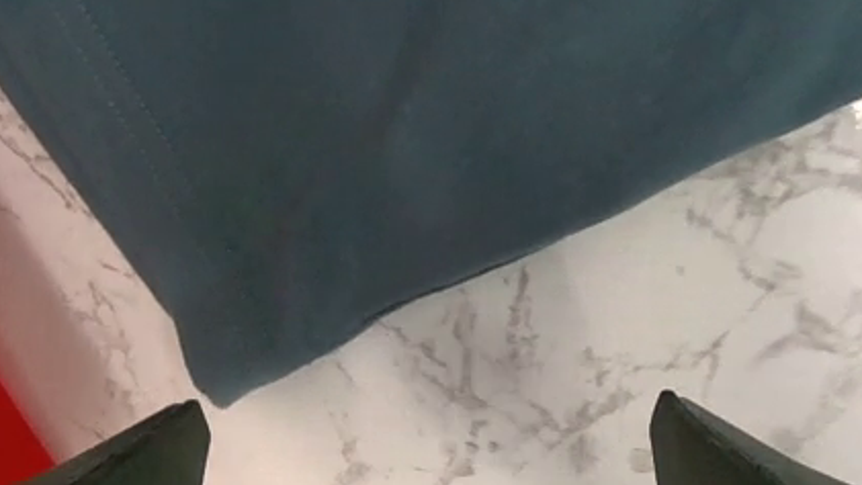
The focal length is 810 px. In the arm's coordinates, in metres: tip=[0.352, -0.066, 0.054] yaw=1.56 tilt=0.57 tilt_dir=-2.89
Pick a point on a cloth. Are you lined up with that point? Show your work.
Cloth: at (336, 66)
Spot straight below the gripper: (455, 340)
Error right in the picture ≈ -0.025 m
Error up in the picture ≈ 0.063 m
Picture right, in the arm's axes = (cos(yaw), sin(yaw)) = (cos(1.56), sin(1.56)) = (0.011, 1.000)
Picture up, in the arm's axes = (-sin(yaw), cos(yaw)) = (-1.000, 0.011)
Move = error right · picture right + error up · picture up = -0.025 · (0.011, 1.000) + 0.063 · (-1.000, 0.011) = (-0.063, -0.024) m
Goal = tip + move = (0.352, -0.066) + (-0.063, -0.024) = (0.289, -0.090) m
Length of the move = √((-0.063)² + (-0.024)²) = 0.067 m
Lined up (within 0.02 m)? 0.067 ≥ 0.02, so no
